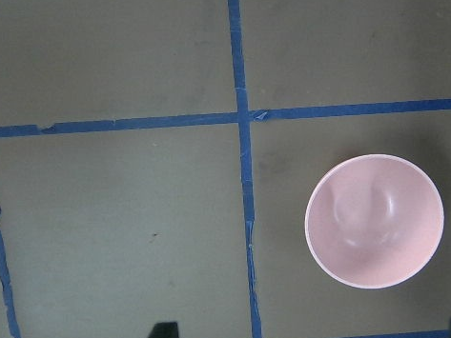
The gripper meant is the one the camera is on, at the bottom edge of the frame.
Relative to the gripper, the bowl seen at (374, 220) is on the right.
Looking down the gripper's axis, the fingertips are behind the bowl seen at (374, 220) by 0.264 meters.
